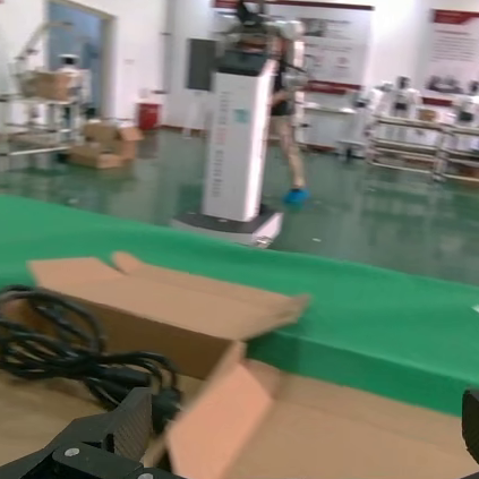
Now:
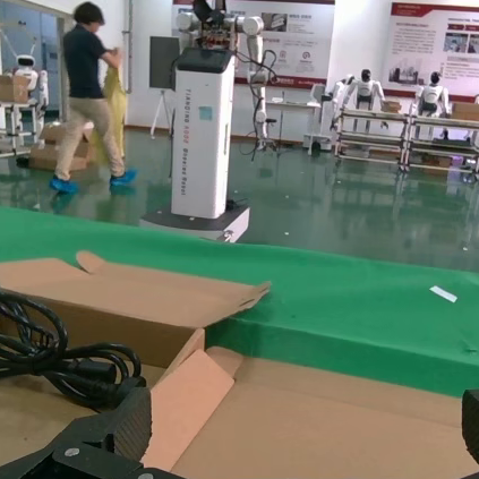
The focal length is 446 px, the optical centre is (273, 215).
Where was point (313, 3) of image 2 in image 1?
[351, 9]
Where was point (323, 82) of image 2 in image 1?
[359, 88]
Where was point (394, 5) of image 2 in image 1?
[435, 12]
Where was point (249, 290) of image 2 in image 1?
[287, 302]
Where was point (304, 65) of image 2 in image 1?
[340, 70]
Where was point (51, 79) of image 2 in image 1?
[92, 78]
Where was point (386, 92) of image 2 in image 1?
[423, 100]
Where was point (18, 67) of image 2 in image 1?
[61, 65]
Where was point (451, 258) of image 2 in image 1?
out of view
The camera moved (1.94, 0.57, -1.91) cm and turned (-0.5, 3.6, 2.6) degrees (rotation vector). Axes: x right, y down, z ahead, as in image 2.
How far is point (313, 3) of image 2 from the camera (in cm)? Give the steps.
Match in image 1: (351, 9)
Lens distortion: small
Corrected for the turn = (351, 9) rotated by (0.5, -3.6, -2.6) degrees = (313, 3)
Parallax in x = 313 - 313 = 0 px, too small to triangulate
Depth ≈ 611.6 cm
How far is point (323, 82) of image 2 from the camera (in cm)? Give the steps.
Match in image 1: (359, 88)
Lens distortion: small
Corrected for the turn = (359, 88) rotated by (0.5, -3.6, -2.6) degrees = (325, 82)
Parallax in x = 325 - 323 = 2 px, too small to triangulate
Depth ≈ 633.9 cm
